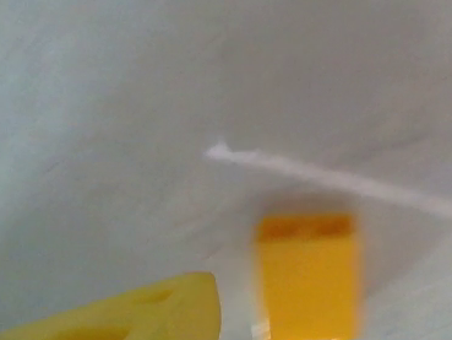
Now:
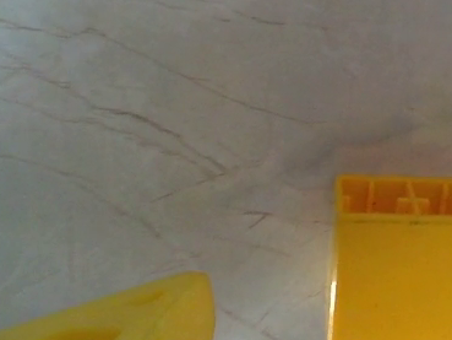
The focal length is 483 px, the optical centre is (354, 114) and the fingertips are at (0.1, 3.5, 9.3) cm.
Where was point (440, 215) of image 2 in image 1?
[325, 235]
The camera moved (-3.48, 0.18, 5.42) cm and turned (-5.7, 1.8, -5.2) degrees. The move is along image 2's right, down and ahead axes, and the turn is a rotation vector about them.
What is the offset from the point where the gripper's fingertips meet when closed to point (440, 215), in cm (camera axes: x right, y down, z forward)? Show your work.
In image 1: (325, 235)
Lens distortion: small
Corrected for the turn = (325, 235) rotated by (5.7, -1.8, 5.2) degrees = (302, 182)
Shift in x = 302 - 440 = -138 px
Pixels from centre = 302 - 354 = -52 px
Depth = (focal length * move right - pixels from centre * move ahead) / shift = (483 * (-3.48) - (-52) * 5.42) / (-138) = (-1680.84 - (-281.84)) / (-138) = -1399 / (-138) = 10.1 cm
Right of the camera = (x - centre x) * depth / focal length = (440 - 354) * 10.1 / 483 = 1.8 cm
Down from the camera = (y - centre y) * depth / focal length = (215 - 114) * 10.1 / 483 = 2.1 cm
Offset = (right, down, depth) - fingertips = (1.8, 2.1, 10.1) - (0.1, 3.5, 9.3) = (1.7, -1.4, 0.8) cm
Between the fingers? maybe
